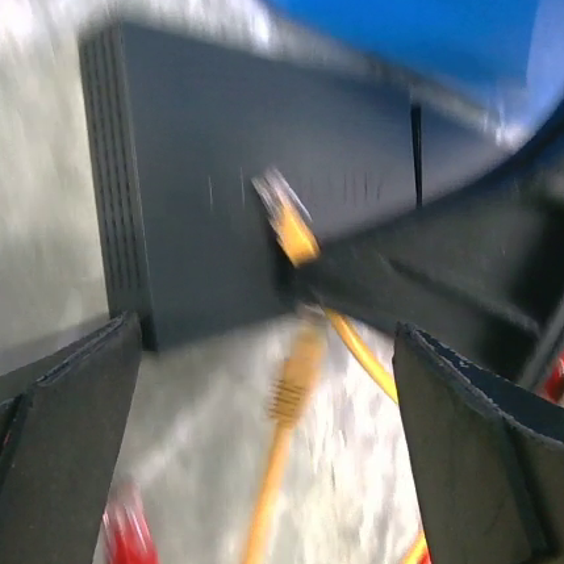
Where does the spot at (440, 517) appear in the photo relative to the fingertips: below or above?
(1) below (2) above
1
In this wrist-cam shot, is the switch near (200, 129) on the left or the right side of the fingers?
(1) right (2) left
2
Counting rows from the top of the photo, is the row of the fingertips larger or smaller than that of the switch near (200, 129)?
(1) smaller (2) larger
2
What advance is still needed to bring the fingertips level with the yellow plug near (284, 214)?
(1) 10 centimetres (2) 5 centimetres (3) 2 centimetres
2
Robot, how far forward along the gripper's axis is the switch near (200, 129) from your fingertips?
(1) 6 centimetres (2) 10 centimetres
1
